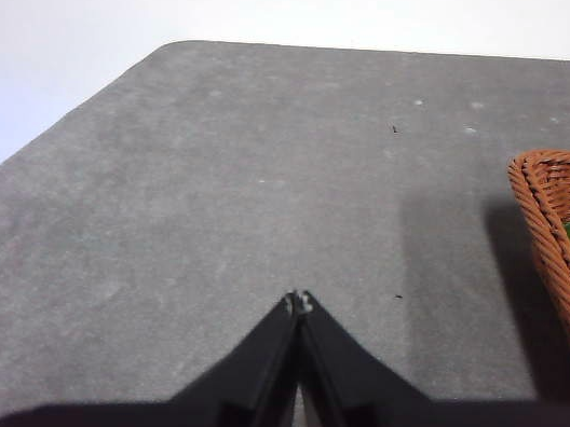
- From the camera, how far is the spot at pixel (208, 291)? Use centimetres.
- The spot at pixel (208, 291) sits about 30.3 centimetres away.
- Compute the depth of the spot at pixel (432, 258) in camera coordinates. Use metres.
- 0.330 metres or so.
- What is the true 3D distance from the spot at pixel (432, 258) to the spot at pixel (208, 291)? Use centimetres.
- Approximately 15.0 centimetres.
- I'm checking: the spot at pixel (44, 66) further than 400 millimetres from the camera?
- Yes
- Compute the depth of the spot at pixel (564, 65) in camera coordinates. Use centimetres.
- The camera is 65.9 centimetres from the spot at pixel (564, 65).
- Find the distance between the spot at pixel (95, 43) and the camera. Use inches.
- 29.9 inches, roughly.
